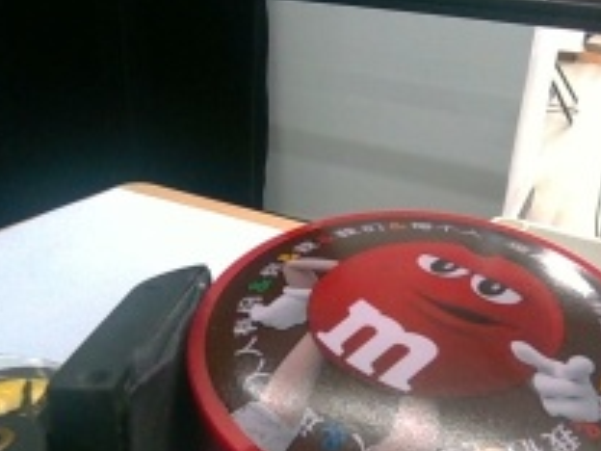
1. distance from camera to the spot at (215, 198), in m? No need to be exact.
The depth is 1.49m.
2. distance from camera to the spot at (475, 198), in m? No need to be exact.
The depth is 1.75m.
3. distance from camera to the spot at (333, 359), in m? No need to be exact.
The depth is 0.07m.
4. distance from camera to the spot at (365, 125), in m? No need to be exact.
The depth is 1.82m.
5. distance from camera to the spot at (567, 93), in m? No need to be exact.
The depth is 4.15m.
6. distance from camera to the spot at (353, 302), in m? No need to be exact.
The depth is 0.07m.
